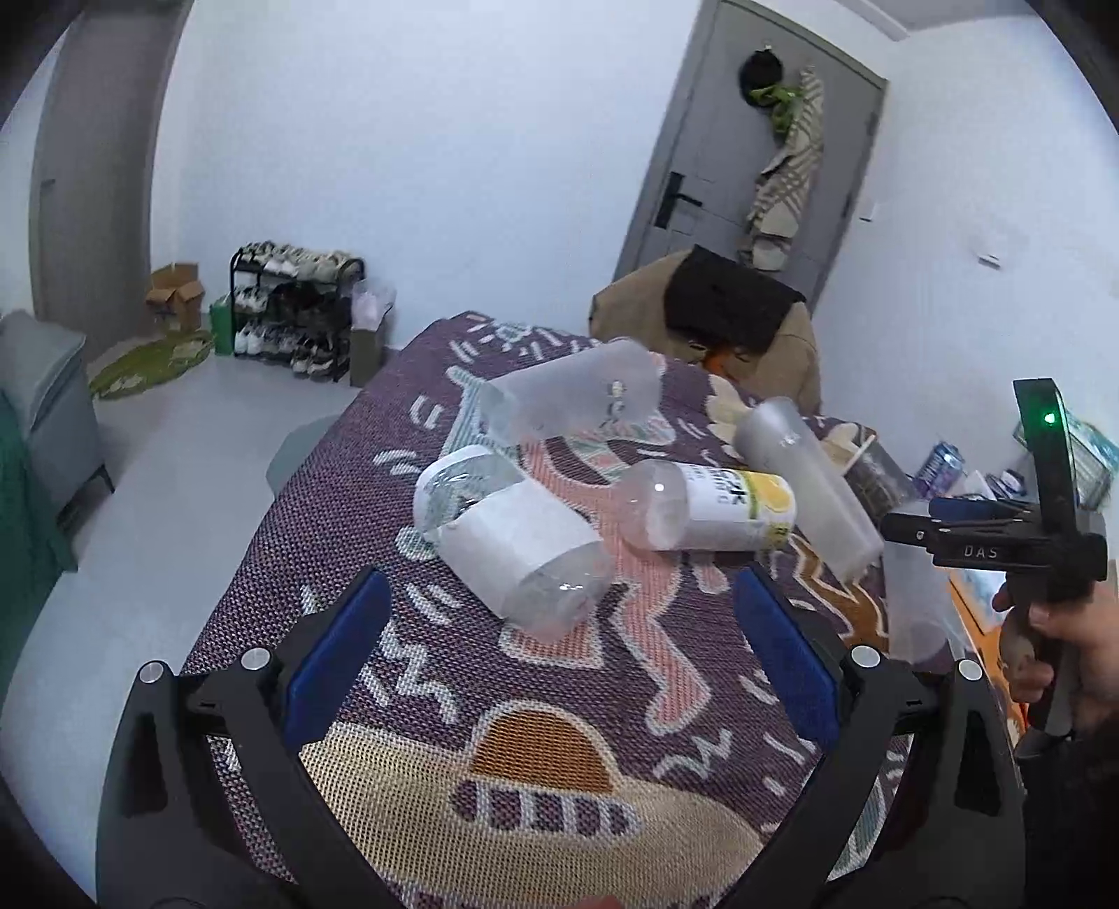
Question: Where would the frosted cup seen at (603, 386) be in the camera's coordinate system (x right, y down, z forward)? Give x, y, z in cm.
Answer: (3.8, -5.4, 36.8)

